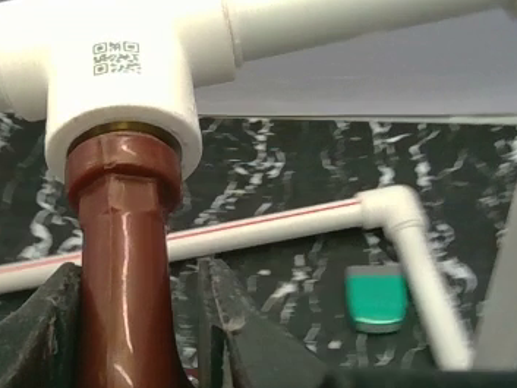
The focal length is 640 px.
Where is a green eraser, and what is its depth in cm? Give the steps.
Position in the image: (377, 297)
Endpoints: (377, 265), (377, 333)
Apparent size = 333 - 265 = 68 px
True size ≈ 5.5 cm
Distance from the camera = focal length × true size / apparent size = 640 × 5.5 / 68 = 51.8 cm
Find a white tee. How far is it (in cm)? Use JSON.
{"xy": [117, 62], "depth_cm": 14.8}
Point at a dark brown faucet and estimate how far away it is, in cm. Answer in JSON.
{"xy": [125, 223], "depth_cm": 13.4}
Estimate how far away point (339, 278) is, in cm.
54.2
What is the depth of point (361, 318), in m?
0.495
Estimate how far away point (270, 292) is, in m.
0.546
